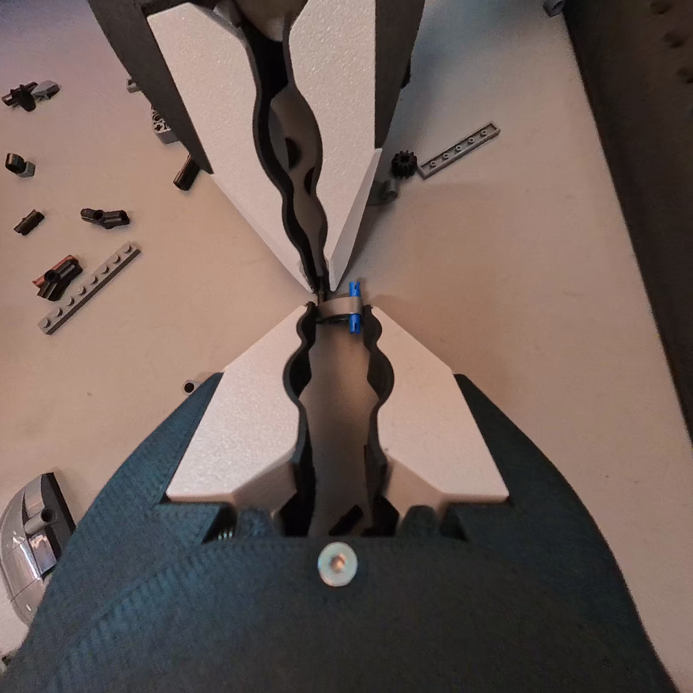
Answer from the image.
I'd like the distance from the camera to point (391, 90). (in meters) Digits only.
0.098

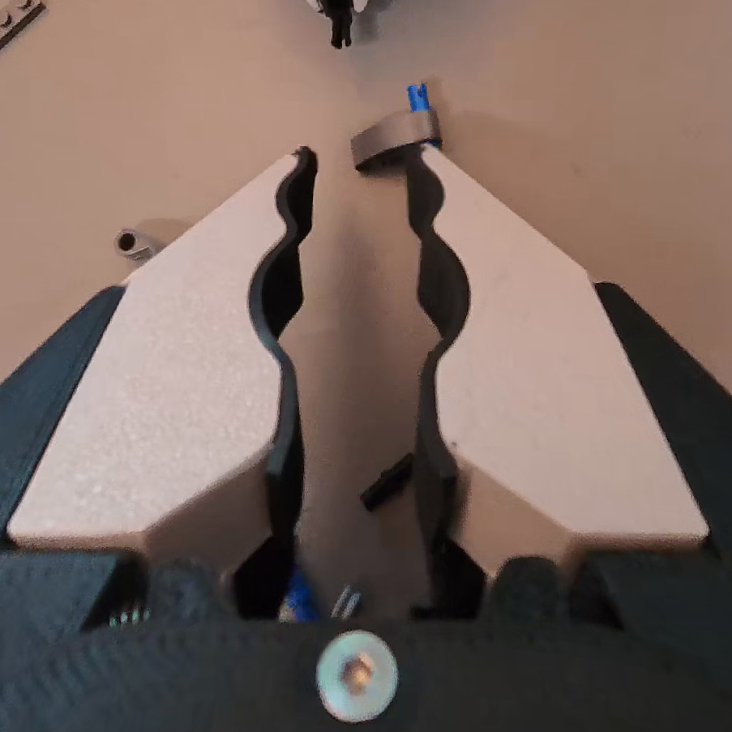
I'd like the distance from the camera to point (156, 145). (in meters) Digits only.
0.178

